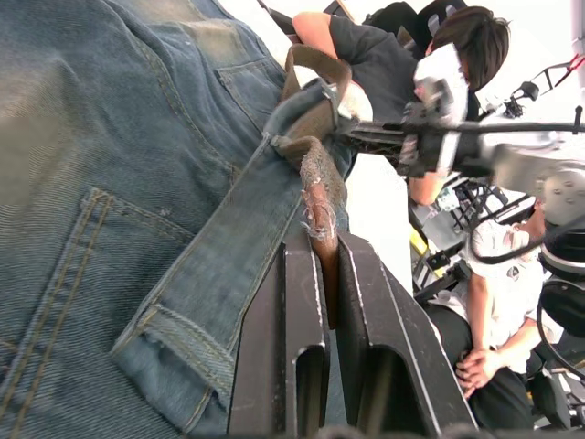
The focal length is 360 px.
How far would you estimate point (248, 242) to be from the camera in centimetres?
22.8

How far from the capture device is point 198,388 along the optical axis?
158 mm

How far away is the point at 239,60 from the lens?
0.364 meters

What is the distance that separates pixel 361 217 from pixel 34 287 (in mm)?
307

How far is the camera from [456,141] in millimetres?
305

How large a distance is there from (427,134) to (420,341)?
27.8 centimetres

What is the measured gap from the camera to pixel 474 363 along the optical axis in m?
1.024

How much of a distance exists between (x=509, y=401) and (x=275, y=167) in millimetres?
1090

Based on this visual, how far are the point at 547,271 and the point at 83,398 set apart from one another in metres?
0.365

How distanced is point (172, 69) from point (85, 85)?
0.074 m

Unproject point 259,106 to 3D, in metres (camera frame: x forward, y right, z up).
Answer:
(0.340, -0.031, 0.103)

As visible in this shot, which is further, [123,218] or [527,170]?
[527,170]

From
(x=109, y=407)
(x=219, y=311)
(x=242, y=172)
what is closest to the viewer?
(x=109, y=407)

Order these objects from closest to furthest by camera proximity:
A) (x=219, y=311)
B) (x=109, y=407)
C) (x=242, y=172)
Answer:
(x=109, y=407)
(x=219, y=311)
(x=242, y=172)

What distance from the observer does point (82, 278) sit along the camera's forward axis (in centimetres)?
14.2

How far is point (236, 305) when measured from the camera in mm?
195

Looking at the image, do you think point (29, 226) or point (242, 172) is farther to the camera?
point (242, 172)

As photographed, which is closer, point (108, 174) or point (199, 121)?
point (108, 174)

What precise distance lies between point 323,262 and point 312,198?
0.058 ft

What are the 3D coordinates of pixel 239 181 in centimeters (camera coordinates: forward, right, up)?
(25.3, -3.7, 2.4)

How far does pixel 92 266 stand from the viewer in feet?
0.483

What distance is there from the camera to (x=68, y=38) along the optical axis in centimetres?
19.5

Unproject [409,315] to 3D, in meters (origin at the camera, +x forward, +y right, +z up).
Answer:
(0.066, 0.021, -0.018)
